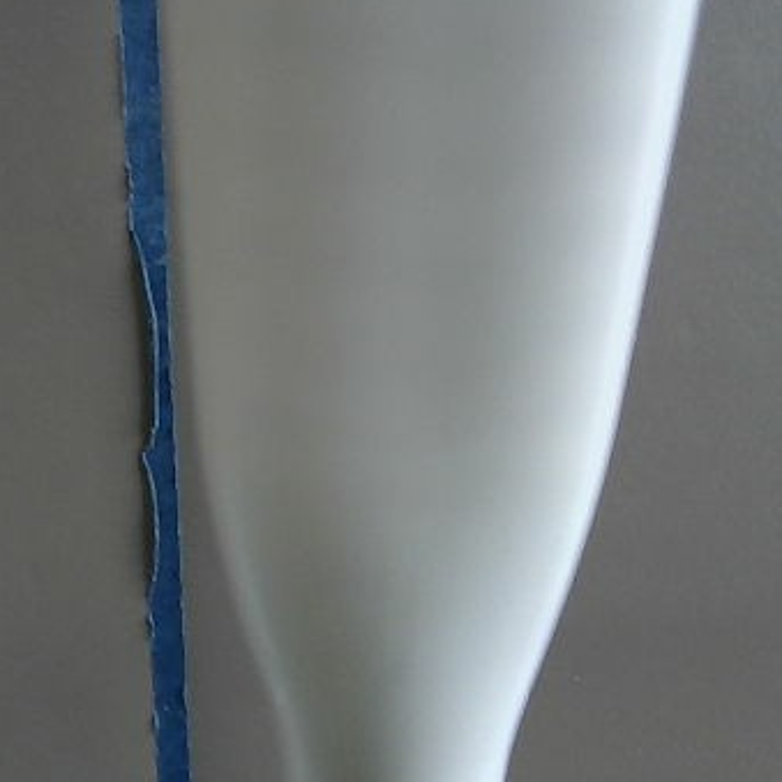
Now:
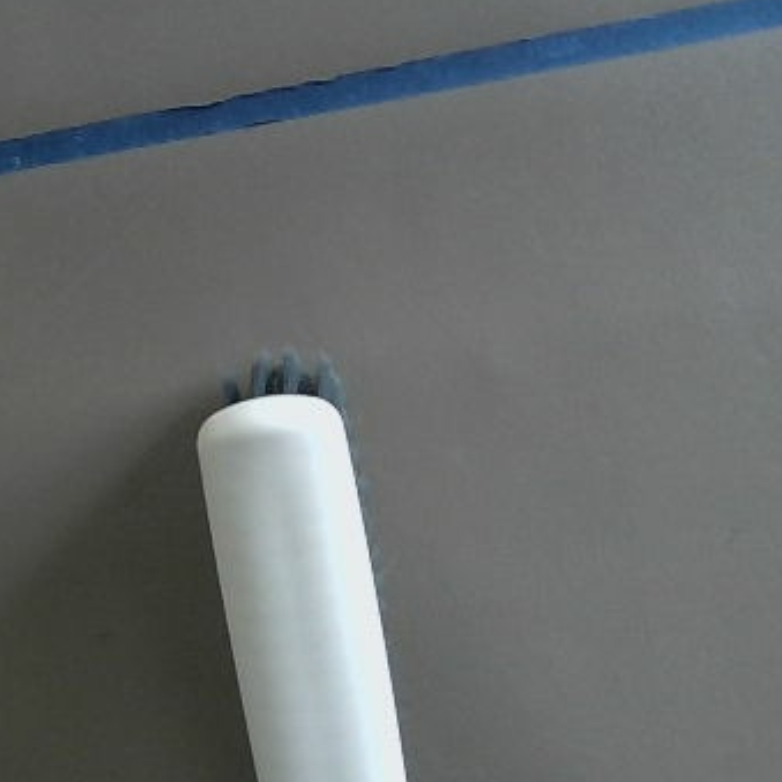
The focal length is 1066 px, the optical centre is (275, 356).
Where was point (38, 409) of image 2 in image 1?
out of view
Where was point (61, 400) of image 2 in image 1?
out of view
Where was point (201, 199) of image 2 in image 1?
out of view
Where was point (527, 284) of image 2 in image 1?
out of view
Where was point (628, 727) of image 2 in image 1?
out of view
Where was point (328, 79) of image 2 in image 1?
out of view
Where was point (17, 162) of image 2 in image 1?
out of view
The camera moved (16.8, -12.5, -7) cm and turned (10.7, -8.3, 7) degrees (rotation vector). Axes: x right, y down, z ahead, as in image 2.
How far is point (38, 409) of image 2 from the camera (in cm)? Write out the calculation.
Match in image 1: out of view, so can't triangulate
Depth by eye: about 33.7 cm
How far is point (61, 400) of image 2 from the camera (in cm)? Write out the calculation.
Match in image 1: out of view, so can't triangulate
Depth by eye: about 33.6 cm
